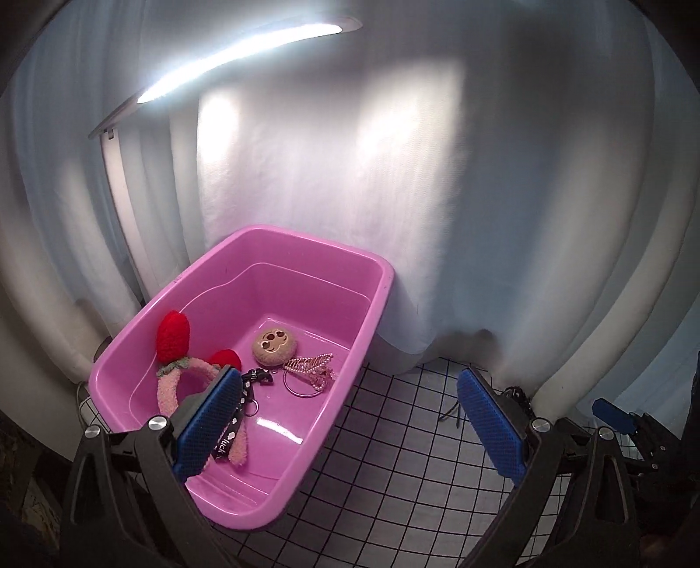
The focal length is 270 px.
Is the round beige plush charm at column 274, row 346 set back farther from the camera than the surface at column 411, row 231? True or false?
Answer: True.
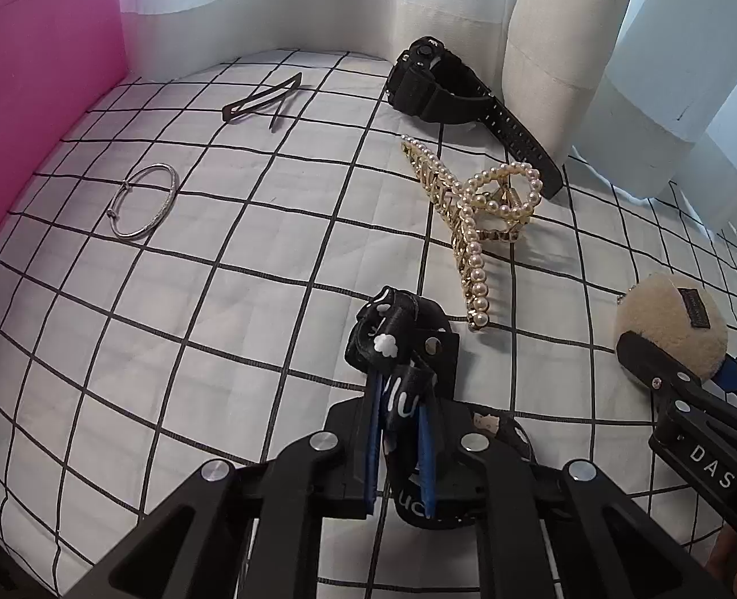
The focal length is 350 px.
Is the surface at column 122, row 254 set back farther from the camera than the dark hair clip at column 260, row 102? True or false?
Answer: False.
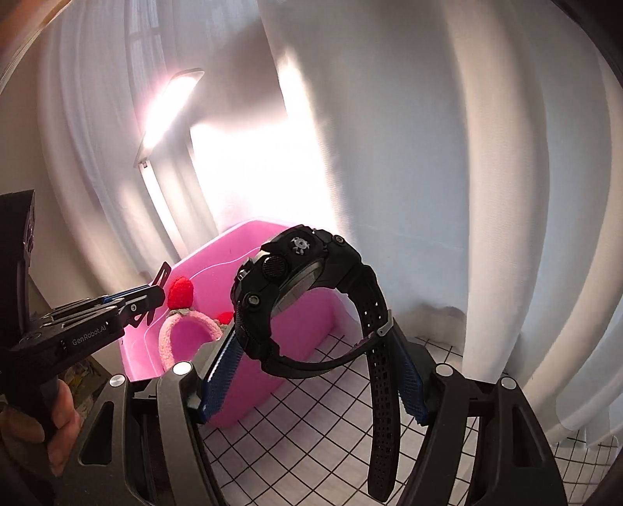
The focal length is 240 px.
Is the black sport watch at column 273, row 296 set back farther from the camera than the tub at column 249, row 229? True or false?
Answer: False.
